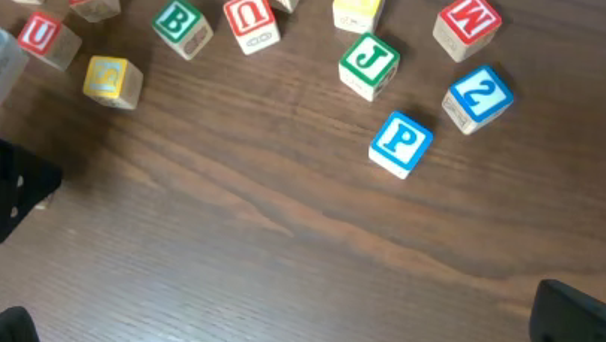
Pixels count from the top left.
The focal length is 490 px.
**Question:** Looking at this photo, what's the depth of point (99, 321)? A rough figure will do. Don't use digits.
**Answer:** thirteen inches

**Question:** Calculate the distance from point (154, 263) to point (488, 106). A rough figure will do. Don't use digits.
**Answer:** ten inches

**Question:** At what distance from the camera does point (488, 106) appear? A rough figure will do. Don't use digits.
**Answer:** twelve inches

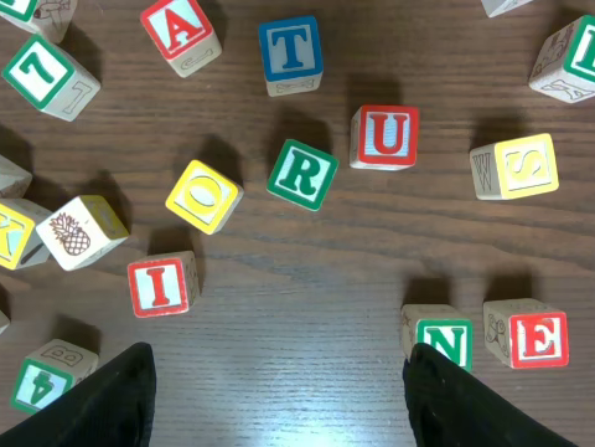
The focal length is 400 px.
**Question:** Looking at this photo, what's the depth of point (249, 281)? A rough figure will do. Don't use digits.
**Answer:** ten inches

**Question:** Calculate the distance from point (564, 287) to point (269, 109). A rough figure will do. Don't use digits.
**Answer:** eight inches

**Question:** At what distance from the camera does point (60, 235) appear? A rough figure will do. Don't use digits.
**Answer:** eight inches

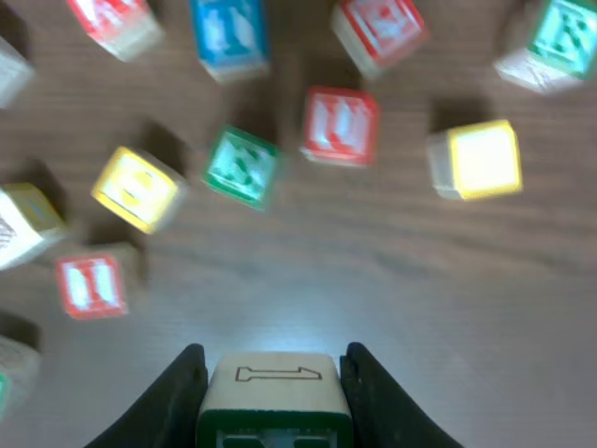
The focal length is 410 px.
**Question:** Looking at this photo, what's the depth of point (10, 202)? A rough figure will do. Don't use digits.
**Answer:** seven inches

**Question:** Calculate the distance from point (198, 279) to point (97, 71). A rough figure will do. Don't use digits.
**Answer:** five inches

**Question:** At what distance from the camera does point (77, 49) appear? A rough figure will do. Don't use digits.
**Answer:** eight inches

